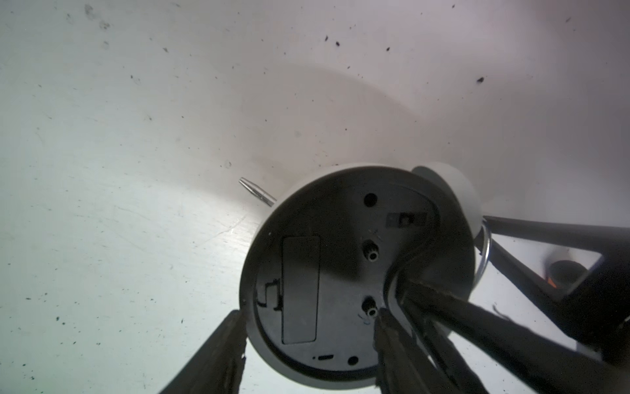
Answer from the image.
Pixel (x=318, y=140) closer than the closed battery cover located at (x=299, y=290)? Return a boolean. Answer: false
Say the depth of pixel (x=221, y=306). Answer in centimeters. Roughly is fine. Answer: 16 cm
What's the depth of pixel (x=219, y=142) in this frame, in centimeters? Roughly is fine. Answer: 13 cm
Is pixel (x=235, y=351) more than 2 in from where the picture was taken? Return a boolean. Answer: true
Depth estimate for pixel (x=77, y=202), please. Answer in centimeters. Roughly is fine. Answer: 13 cm
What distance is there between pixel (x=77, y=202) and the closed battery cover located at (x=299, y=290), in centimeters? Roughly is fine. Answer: 14 cm
